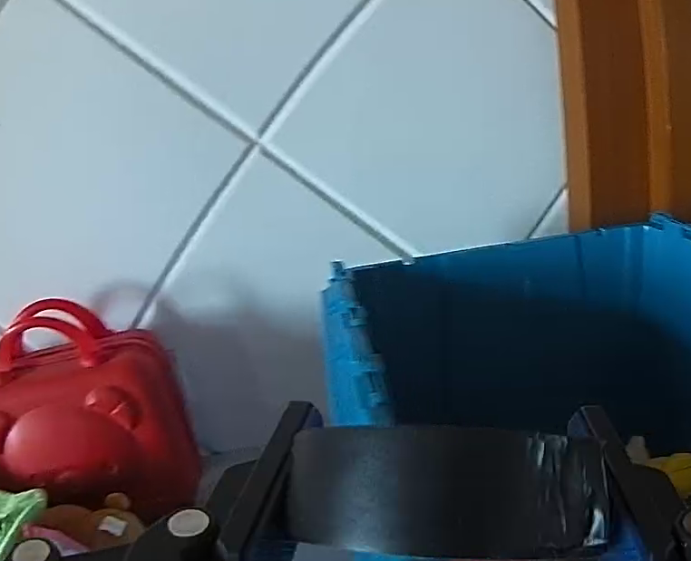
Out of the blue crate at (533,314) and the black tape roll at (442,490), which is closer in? black tape roll
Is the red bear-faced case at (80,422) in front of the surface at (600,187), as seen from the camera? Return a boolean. true
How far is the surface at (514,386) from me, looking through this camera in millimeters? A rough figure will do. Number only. 620
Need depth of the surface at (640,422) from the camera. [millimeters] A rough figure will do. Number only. 621
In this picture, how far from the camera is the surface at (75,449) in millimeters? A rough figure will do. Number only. 574
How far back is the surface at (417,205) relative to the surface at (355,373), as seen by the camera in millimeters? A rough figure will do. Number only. 433
